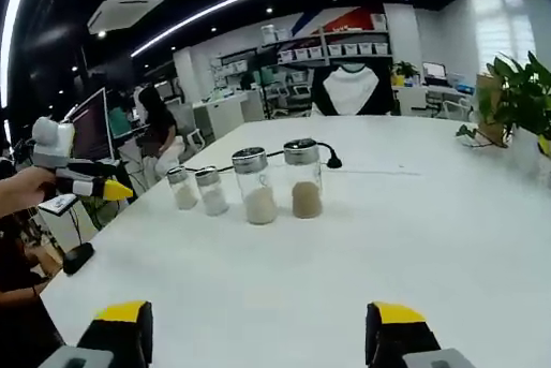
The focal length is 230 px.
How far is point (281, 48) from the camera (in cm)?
418.5
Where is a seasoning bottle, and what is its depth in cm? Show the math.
Position in the image: (251, 164)
Edge pixels: (241, 189), (269, 183)
Span in the image = √((269 - 241)² + (189 - 183)²) = 29 px
Physical span ≈ 4.6 cm
Depth = focal length × physical span / span in the image = 230 × 4.6 / 29 = 36.5 cm
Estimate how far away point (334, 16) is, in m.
3.317
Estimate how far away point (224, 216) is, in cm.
43.7
